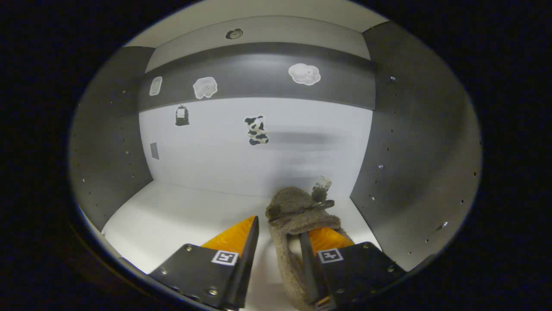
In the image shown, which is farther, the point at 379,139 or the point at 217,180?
the point at 217,180

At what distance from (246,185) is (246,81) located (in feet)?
0.690

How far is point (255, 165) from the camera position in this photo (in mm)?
243

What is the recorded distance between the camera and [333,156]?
0.235 metres

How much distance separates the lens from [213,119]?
0.201 m

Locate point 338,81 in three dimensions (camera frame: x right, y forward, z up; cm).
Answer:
(9.9, 17.2, 13.9)

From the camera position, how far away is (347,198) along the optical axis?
278mm

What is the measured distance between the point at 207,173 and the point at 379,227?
1.105 feet

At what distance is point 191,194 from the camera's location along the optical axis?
25.3 cm

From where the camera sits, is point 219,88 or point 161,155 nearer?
point 219,88

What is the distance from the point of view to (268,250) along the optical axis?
15.0 centimetres

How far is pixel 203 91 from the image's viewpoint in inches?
6.99

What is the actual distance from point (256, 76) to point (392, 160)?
0.813 ft

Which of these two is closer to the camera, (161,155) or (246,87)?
(246,87)

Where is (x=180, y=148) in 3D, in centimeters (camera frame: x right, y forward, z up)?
(-18.9, 22.5, 2.3)

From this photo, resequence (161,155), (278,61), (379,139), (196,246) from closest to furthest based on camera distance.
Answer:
(196,246)
(278,61)
(379,139)
(161,155)

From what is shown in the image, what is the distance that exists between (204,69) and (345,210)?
1.286ft

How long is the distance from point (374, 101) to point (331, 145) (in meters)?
0.128

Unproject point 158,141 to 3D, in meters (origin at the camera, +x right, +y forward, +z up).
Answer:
(-0.252, 0.215, 0.041)

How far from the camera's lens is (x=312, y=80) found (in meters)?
0.173

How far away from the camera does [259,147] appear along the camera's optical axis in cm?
22.7

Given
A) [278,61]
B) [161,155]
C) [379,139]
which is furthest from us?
[161,155]

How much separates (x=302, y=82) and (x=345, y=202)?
0.913ft
